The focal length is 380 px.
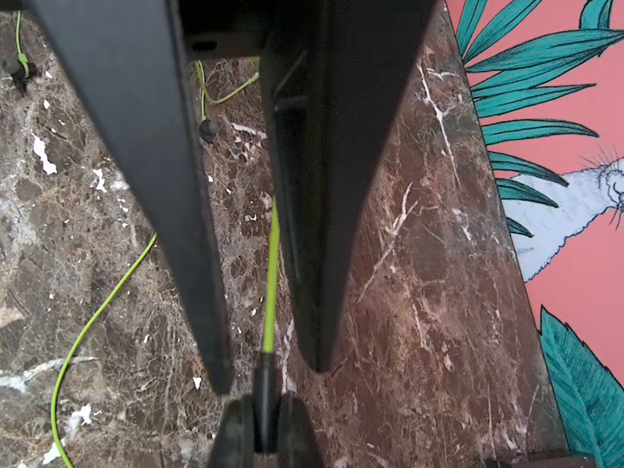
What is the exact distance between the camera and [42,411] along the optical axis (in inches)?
9.44

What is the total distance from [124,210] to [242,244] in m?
0.105

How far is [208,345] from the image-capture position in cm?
7.4

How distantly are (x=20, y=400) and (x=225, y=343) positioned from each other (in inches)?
9.81

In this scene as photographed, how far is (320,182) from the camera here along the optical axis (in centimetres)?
6.7

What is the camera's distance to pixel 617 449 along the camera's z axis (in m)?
0.522

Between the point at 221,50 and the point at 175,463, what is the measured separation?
28.0 cm

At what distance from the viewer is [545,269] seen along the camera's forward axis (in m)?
0.580

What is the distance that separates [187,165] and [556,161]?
61.8cm

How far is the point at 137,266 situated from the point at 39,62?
179 mm

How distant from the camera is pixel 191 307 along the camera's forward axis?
6.9 centimetres

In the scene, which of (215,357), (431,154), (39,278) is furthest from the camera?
(431,154)

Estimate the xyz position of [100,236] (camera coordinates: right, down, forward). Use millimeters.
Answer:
(-166, 2, 281)

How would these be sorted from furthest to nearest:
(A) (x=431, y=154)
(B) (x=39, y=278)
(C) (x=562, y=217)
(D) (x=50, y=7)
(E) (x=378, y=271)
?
(C) (x=562, y=217)
(A) (x=431, y=154)
(E) (x=378, y=271)
(B) (x=39, y=278)
(D) (x=50, y=7)

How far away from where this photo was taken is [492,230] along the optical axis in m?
0.555

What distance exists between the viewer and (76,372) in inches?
10.03

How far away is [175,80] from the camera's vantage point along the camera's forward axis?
5.2cm

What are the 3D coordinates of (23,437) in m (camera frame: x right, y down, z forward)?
(-0.184, 0.121, 0.232)

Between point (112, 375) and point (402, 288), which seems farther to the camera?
point (402, 288)

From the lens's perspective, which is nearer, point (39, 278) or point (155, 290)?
point (39, 278)

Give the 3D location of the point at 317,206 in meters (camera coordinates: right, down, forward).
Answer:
(0.001, -0.005, 0.069)

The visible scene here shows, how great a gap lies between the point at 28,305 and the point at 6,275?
25mm

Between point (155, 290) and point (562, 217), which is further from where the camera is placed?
point (562, 217)
